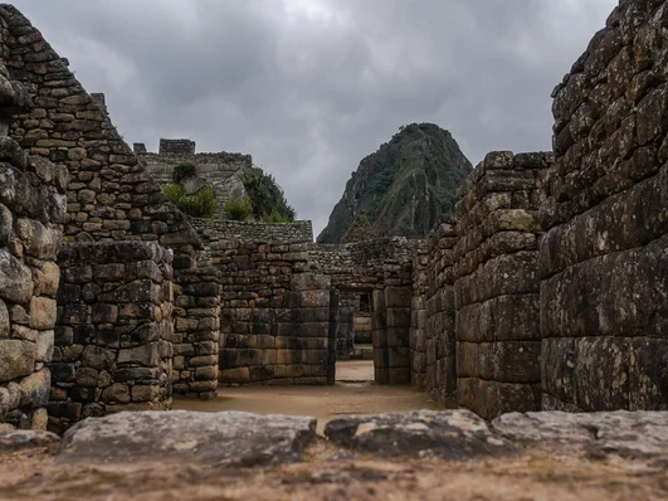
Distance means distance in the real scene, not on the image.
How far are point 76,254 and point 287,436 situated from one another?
7183 millimetres

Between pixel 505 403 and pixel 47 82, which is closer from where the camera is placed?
pixel 505 403

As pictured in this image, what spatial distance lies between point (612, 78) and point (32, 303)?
439 centimetres

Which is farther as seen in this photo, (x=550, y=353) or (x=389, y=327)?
(x=389, y=327)

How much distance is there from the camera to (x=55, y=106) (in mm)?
12071

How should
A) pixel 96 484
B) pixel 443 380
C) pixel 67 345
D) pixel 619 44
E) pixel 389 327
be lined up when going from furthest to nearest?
pixel 389 327
pixel 443 380
pixel 67 345
pixel 619 44
pixel 96 484

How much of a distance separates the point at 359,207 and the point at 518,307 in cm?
5685

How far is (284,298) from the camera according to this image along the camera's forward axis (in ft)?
53.6

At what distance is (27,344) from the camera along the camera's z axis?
447cm

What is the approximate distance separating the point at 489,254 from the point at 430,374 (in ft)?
18.1

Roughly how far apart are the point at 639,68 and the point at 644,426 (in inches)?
91.9

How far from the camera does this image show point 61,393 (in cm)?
827

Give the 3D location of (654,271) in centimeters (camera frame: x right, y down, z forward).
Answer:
(169, 11, 332)

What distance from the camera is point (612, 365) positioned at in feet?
12.4

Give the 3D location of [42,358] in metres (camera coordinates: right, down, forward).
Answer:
(-2.28, 0.84, 4.87)

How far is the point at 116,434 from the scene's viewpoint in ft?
7.77

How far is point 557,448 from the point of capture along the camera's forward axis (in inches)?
88.4

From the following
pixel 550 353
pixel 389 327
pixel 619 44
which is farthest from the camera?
pixel 389 327

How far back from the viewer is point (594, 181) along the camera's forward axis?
434cm

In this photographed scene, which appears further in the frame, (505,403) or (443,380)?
(443,380)

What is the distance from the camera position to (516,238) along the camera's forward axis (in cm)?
680

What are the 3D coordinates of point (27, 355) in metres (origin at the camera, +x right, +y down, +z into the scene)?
(-2.20, 0.75, 4.46)

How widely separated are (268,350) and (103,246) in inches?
315
